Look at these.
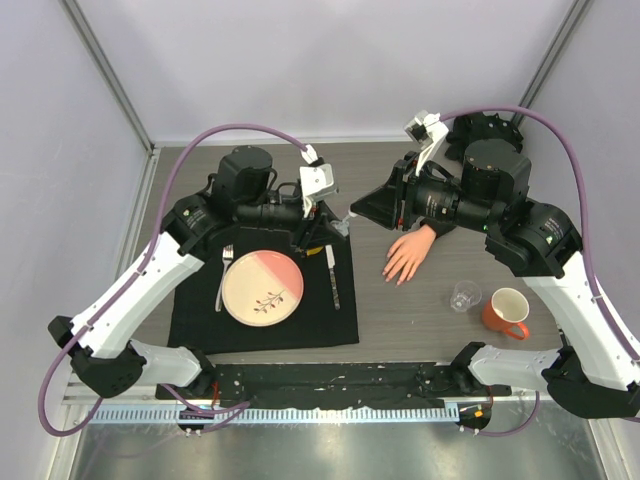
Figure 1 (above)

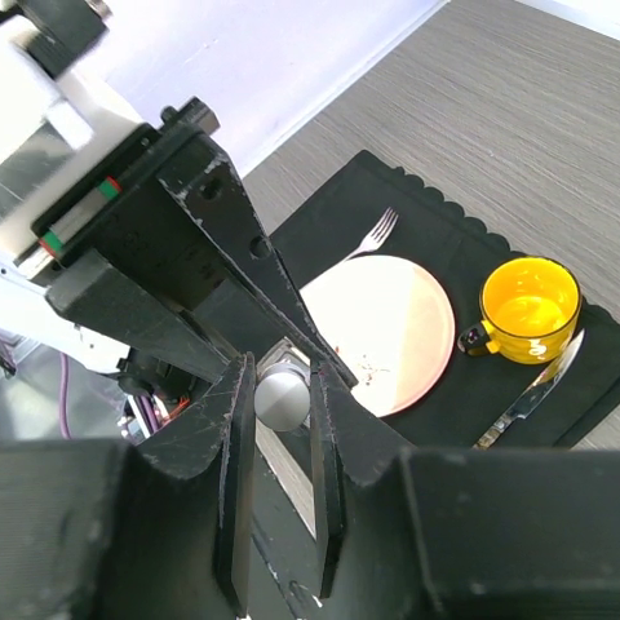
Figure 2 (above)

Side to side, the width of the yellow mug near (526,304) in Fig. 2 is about 9.1 cm.
